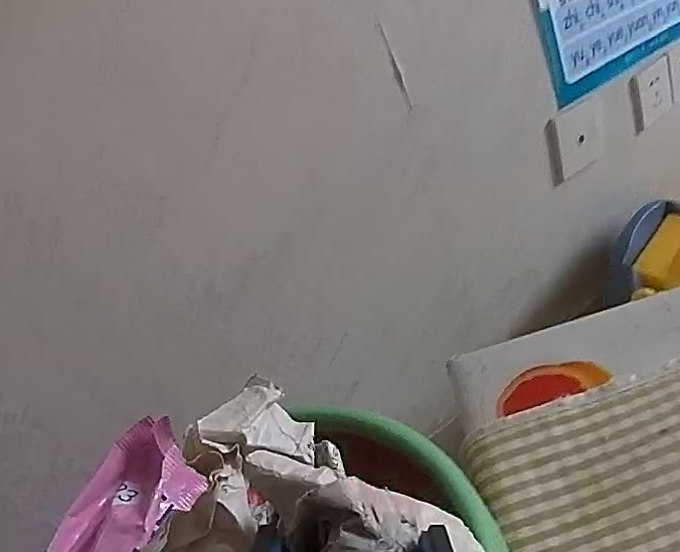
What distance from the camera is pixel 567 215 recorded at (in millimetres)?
755

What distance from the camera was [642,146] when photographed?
0.79 metres

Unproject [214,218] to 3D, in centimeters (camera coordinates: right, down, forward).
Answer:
(-10.4, -5.0, 51.2)

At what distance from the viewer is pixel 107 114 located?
16.98 inches

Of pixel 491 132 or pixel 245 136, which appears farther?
pixel 491 132

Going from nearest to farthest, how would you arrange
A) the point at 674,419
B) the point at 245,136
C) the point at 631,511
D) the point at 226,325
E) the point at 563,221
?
the point at 631,511 → the point at 674,419 → the point at 245,136 → the point at 226,325 → the point at 563,221

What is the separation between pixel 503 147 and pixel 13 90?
19.13 inches

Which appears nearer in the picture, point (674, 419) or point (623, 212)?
point (674, 419)

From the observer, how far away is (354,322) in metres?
0.64

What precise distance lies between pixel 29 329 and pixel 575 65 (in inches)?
24.96

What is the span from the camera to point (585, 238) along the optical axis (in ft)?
2.60

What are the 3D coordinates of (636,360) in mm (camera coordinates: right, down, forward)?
(167, 42, 318)

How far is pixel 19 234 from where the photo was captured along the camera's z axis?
425mm

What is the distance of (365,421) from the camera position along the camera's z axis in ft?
1.02

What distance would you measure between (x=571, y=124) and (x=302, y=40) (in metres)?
0.37

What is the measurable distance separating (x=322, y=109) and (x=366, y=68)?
0.06 meters

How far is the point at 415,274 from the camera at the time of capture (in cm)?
65.6

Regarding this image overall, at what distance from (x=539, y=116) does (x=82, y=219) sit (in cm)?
49.1

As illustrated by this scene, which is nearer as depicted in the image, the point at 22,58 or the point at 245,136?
the point at 22,58

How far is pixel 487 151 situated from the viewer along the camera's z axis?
2.109ft

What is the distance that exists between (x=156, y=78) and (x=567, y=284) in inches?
23.48

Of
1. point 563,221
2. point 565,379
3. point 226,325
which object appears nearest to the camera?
point 565,379

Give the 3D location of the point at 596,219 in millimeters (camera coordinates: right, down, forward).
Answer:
(344, -86, 788)
